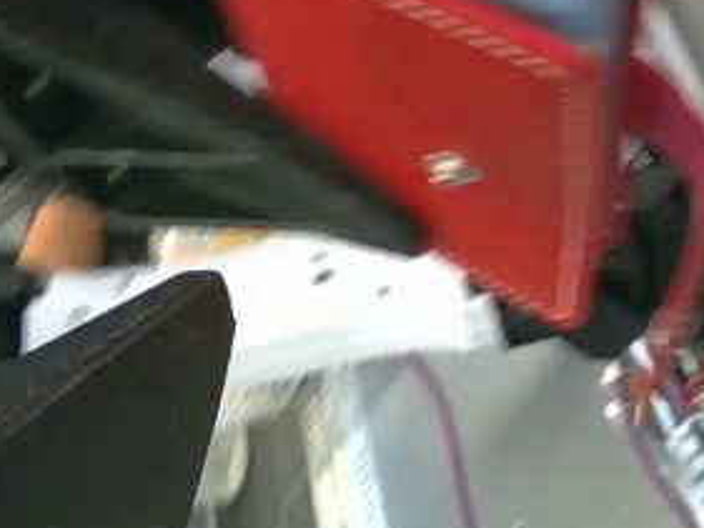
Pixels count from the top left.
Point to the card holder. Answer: x=409, y=83
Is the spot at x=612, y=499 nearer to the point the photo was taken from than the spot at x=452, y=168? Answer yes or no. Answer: No
